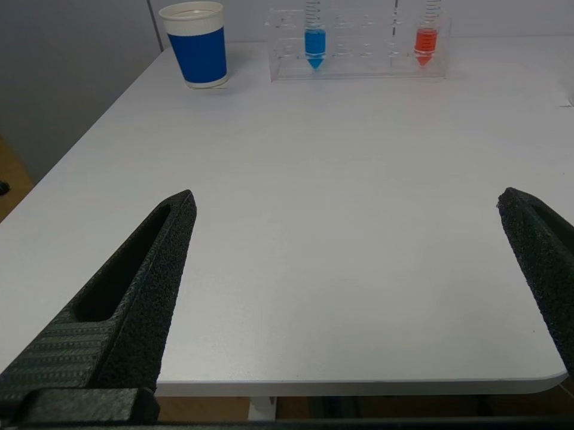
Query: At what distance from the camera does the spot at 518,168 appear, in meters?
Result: 0.339
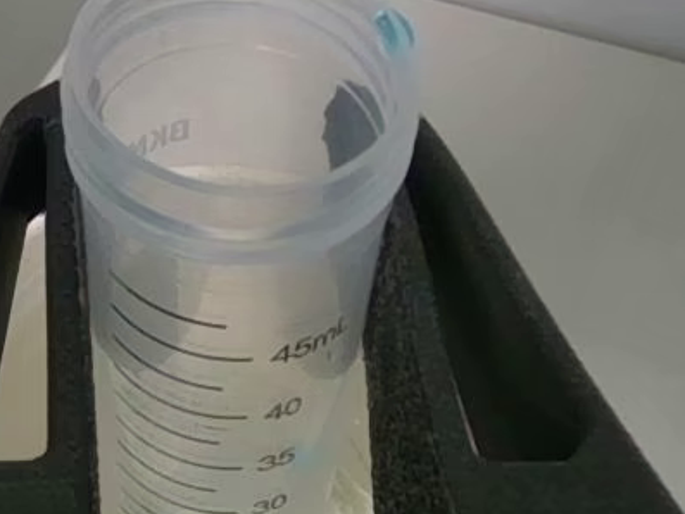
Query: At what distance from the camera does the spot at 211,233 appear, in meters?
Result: 0.099
